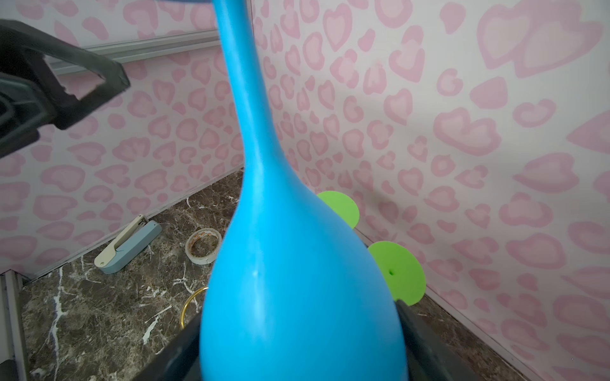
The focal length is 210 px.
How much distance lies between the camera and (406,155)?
461 millimetres

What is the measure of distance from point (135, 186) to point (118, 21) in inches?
15.30

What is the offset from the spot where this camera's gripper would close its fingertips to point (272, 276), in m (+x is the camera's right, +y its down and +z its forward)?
(-0.006, -0.032, -0.044)

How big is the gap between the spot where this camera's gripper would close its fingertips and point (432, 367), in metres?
0.050

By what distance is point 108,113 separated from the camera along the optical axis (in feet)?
1.659

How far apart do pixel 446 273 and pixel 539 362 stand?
0.228 m

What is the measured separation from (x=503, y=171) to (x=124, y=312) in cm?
80.1

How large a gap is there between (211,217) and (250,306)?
2.188 ft

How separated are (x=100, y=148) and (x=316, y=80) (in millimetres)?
561

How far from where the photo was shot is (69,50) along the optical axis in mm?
140

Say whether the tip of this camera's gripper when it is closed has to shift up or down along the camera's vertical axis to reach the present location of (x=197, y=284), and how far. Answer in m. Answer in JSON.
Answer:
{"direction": "down", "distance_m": 0.166}

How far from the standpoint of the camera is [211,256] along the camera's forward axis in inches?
22.17

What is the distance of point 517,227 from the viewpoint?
0.375 metres

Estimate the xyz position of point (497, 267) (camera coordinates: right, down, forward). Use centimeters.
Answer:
(39.1, 14.3, 42.9)

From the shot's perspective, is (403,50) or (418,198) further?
(418,198)

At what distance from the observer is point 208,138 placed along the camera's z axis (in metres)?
0.724

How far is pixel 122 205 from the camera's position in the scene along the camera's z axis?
0.636 meters

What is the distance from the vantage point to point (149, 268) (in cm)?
54.7

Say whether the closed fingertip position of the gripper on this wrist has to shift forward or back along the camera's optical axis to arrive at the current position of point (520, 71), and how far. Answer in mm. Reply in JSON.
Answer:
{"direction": "forward", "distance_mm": 199}

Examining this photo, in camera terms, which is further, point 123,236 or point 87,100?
point 123,236

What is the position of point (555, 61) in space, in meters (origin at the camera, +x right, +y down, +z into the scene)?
(0.318, -0.154, 0.269)

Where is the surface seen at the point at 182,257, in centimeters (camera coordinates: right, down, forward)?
(-32.3, 16.3, 57.1)

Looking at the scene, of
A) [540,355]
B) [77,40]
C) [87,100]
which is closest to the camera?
[87,100]

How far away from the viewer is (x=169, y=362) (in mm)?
61

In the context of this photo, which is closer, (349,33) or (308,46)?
(349,33)

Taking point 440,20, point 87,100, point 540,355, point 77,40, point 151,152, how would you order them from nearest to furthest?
1. point 87,100
2. point 440,20
3. point 77,40
4. point 540,355
5. point 151,152
